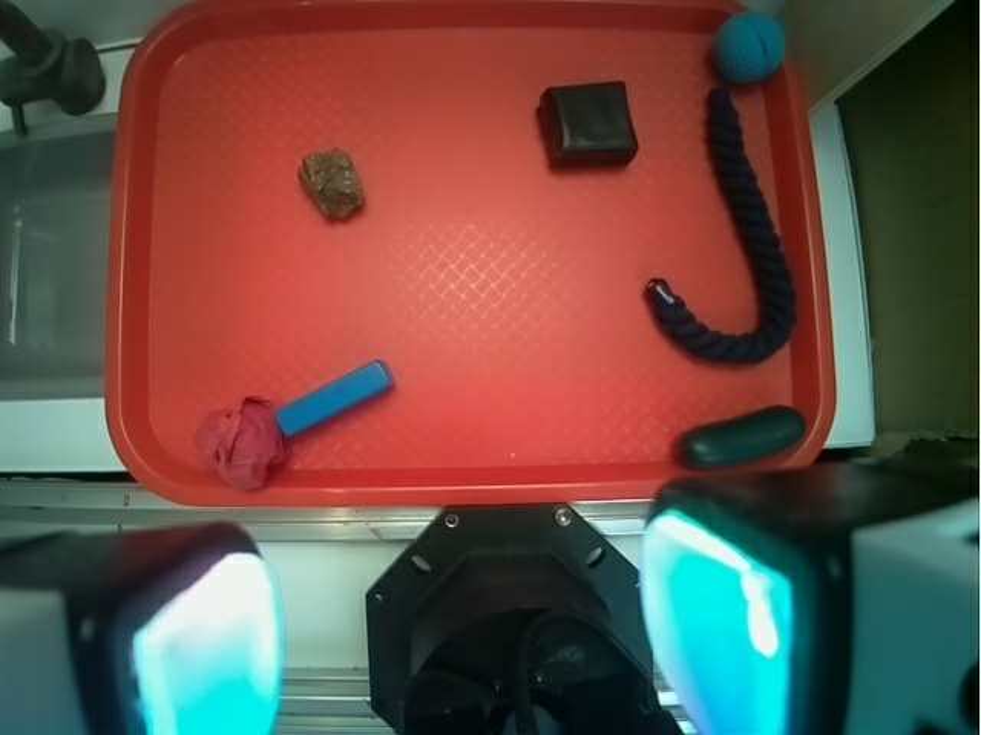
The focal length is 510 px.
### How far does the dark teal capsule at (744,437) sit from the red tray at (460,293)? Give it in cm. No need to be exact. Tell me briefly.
Straight line: 18cm.

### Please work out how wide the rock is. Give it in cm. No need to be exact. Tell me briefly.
It measures about 3cm.

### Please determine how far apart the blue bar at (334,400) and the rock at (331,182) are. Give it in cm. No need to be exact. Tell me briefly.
About 12cm.

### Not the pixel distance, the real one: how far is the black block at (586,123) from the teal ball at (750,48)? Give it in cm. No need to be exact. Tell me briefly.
The distance is about 12cm.

